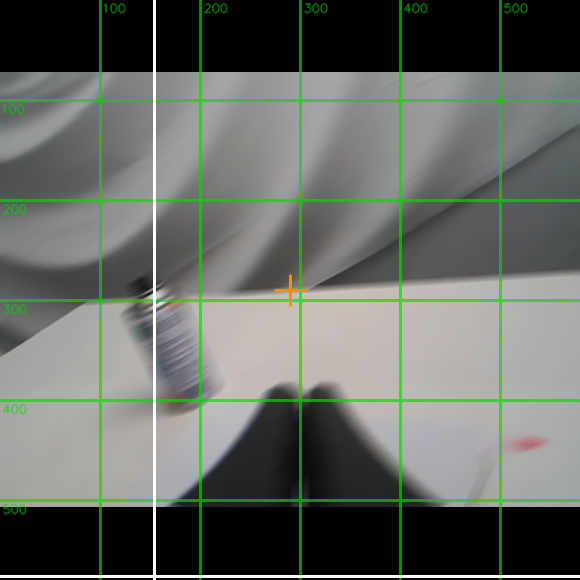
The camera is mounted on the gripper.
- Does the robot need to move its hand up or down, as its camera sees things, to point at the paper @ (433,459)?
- Down
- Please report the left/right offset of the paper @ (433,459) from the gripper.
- 0.11 m right
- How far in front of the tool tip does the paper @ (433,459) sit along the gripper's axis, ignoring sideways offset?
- 0.28 m
